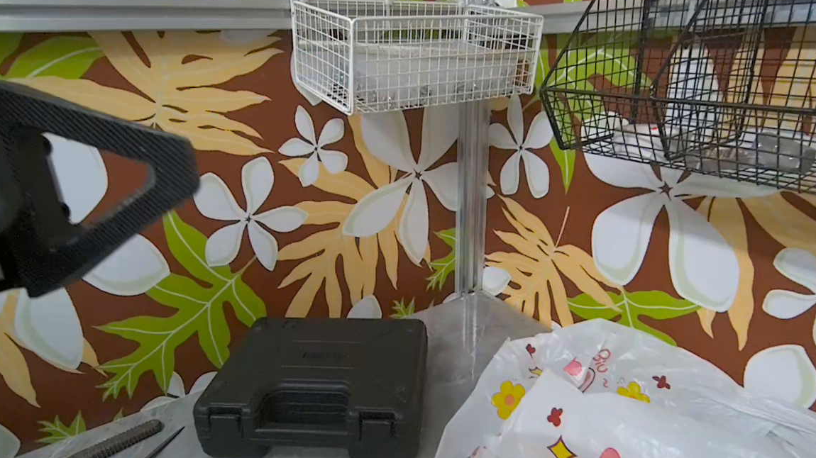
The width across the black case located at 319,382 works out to 22.8 centimeters.
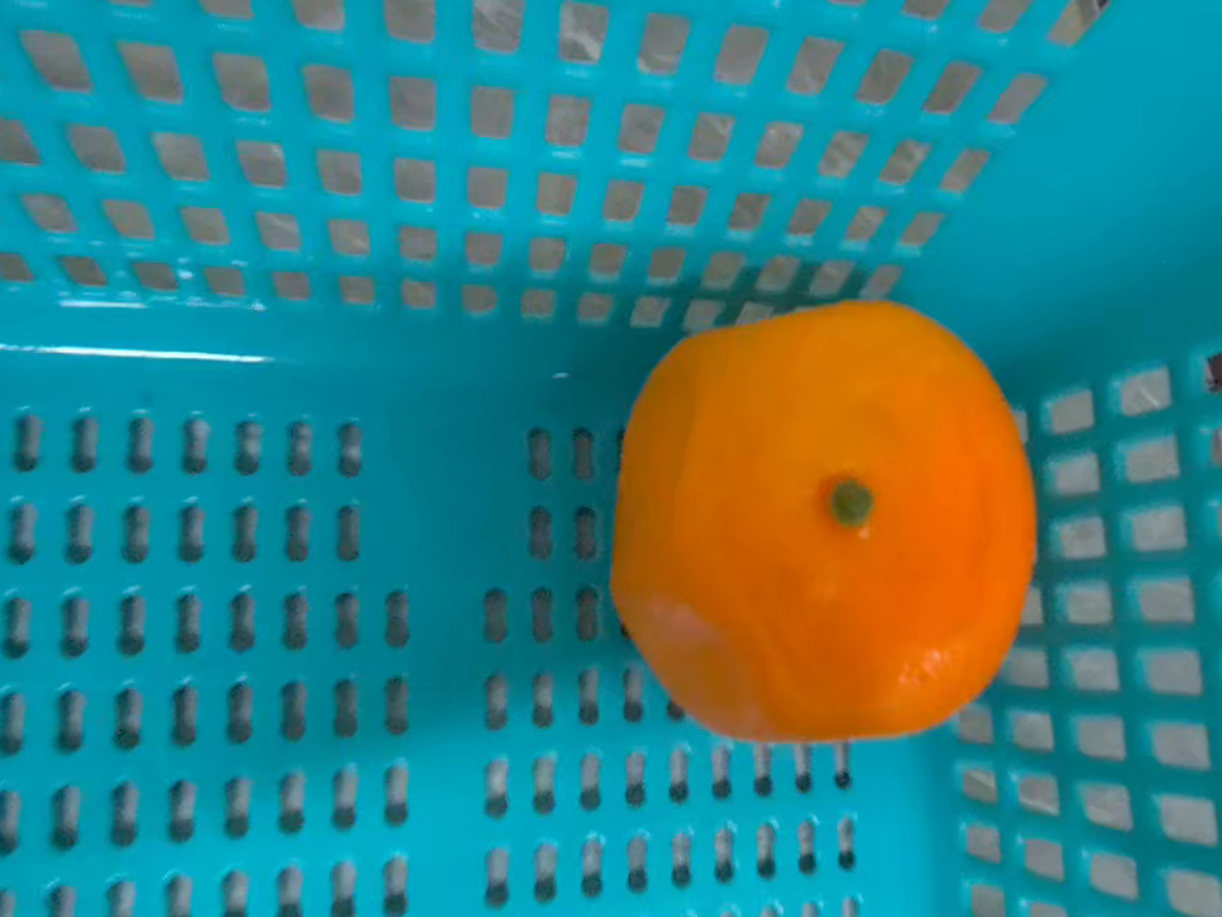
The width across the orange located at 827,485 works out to 6.9 centimeters.
